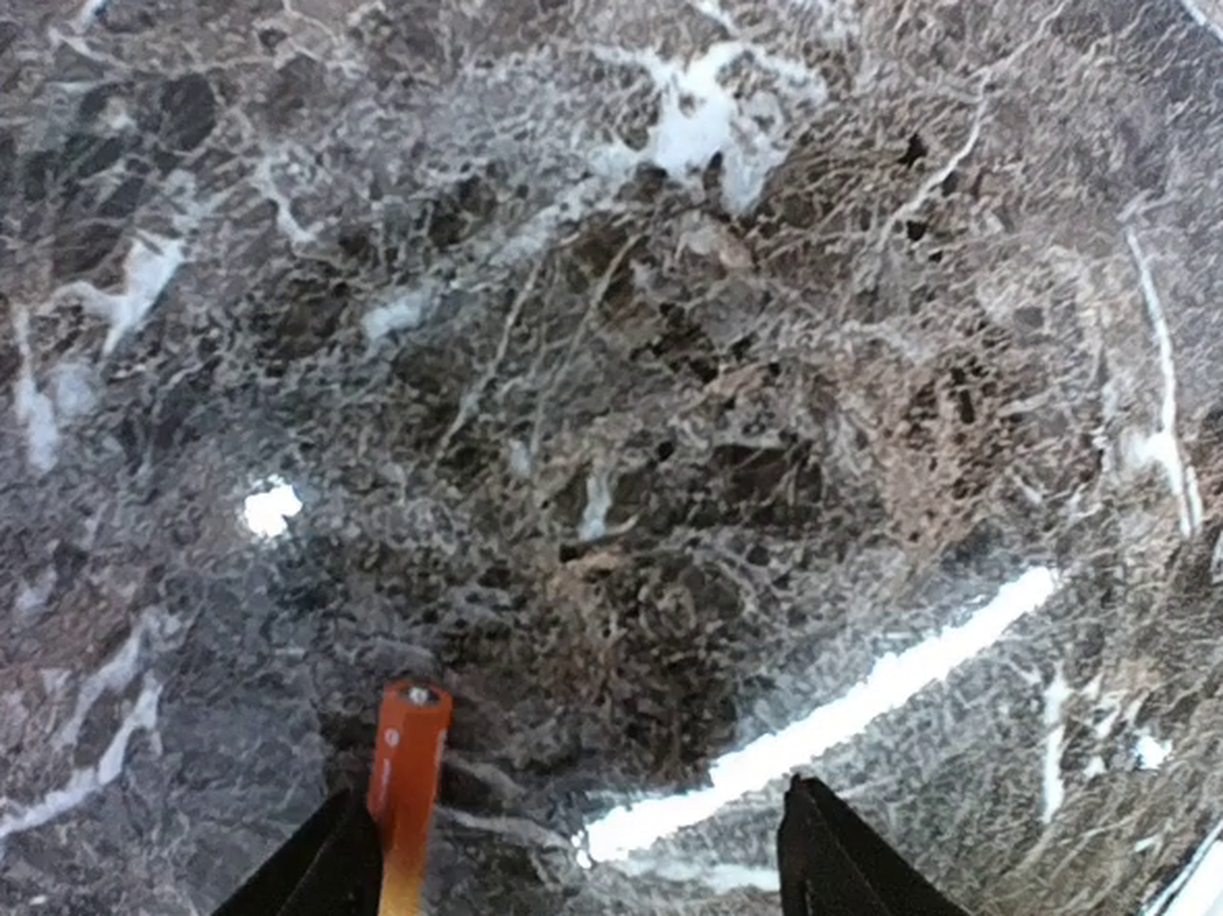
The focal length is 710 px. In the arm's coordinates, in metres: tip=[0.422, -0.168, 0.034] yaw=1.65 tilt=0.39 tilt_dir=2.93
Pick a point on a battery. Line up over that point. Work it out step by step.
Battery: pixel (413, 711)
Where the gripper would land: (570, 776)
Offset right in the picture ≈ -0.023 m
Offset up in the picture ≈ 0.016 m
Picture right, in the arm's axes = (cos(yaw), sin(yaw)) = (cos(1.65), sin(1.65)) = (-0.079, 0.997)
Picture up, in the arm's axes = (-sin(yaw), cos(yaw)) = (-0.997, -0.079)
Move = offset right · picture right + offset up · picture up = -0.023 · (-0.079, 0.997) + 0.016 · (-0.997, -0.079) = (-0.014, -0.024) m
New position = tip + move = (0.422, -0.168) + (-0.014, -0.024) = (0.408, -0.192) m
Distance to move = √((-0.014)² + (-0.024)²) = 0.028 m
Lined up already (within 0.02 m)? 0.028 ≥ 0.02, so no
